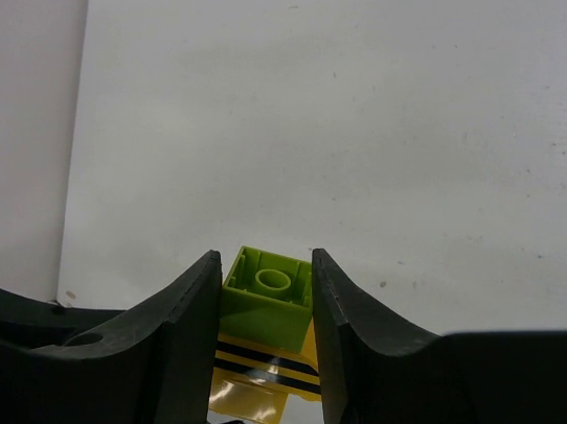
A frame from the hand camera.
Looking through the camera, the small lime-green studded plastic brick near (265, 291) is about 5.9 inches away.
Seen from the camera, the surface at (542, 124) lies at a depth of 9.8 inches.
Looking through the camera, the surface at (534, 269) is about 10.0 inches away.
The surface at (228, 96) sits 16.4 inches from the camera.
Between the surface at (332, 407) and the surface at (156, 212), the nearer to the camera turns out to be the surface at (332, 407).
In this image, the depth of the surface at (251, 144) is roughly 15.7 inches.
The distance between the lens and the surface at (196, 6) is 17.6 inches.
